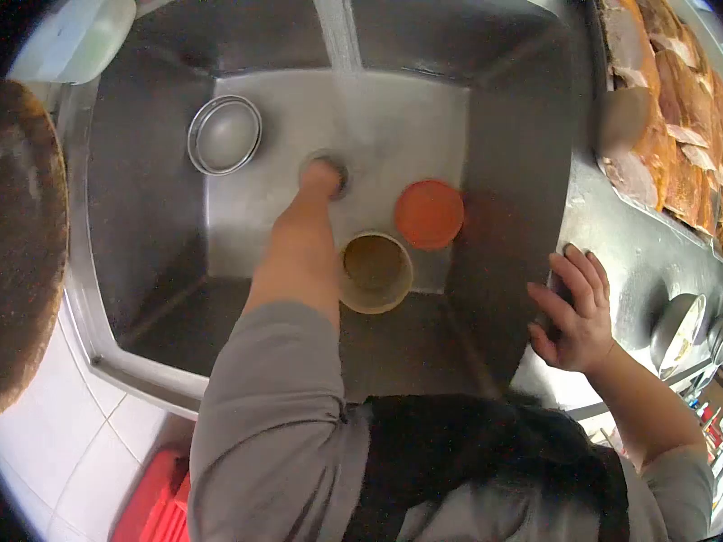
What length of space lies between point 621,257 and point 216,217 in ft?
2.48

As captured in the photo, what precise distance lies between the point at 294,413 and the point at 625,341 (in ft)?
1.55

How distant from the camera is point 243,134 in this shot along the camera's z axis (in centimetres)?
47.0

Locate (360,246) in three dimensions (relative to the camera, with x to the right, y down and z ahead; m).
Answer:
(-0.002, -0.045, 0.520)

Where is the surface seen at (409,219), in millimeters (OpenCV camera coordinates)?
(96, -105, 547)

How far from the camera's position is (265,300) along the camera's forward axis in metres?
0.25

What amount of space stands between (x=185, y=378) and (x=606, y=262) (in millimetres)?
558

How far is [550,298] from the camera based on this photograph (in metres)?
0.24

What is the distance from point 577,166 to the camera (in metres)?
0.21

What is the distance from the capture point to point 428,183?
0.52m

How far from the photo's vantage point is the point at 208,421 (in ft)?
0.47

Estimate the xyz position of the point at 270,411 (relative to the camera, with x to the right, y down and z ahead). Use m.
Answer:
(-0.058, 0.087, 0.152)

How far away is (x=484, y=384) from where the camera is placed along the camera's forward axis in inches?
13.56

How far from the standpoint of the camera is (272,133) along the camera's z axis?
525 mm

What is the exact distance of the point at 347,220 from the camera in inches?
22.54
